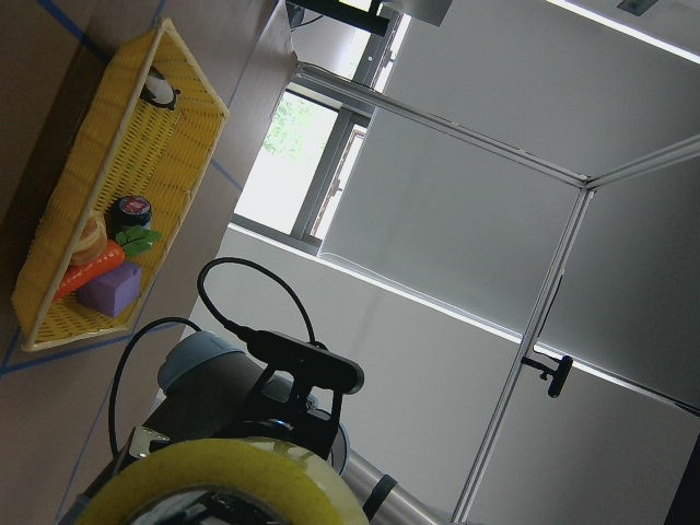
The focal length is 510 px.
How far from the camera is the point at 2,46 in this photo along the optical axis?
16.94 inches

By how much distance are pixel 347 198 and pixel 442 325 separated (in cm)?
82.0

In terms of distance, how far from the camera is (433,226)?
8.627 ft

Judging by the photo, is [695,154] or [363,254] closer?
[695,154]

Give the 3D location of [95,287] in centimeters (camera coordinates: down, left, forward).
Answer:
(3.0, 34.5, 68.9)

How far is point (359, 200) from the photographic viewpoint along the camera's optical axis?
265.1cm

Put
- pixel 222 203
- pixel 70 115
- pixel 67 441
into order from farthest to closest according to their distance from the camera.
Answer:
1. pixel 222 203
2. pixel 67 441
3. pixel 70 115

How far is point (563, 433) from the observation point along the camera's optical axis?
2598 mm

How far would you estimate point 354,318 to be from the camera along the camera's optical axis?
2.591 meters

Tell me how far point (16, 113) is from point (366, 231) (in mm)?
2207

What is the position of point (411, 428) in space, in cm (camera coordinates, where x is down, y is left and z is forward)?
(83.7, -31.6, 259.9)

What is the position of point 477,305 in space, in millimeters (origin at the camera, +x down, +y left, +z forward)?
(213, -662, 2639)

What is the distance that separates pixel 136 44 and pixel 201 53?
0.908 ft

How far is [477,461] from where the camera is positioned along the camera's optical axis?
1.449 m

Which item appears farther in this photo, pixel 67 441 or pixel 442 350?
pixel 442 350

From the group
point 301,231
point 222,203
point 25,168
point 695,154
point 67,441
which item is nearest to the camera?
point 25,168

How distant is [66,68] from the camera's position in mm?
520

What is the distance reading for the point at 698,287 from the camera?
104.23 inches

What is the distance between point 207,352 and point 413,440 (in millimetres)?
2317

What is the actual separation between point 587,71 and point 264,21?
209.1 centimetres

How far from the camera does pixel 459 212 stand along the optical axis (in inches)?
103.20

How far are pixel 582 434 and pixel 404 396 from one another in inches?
36.85

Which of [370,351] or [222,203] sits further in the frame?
[370,351]
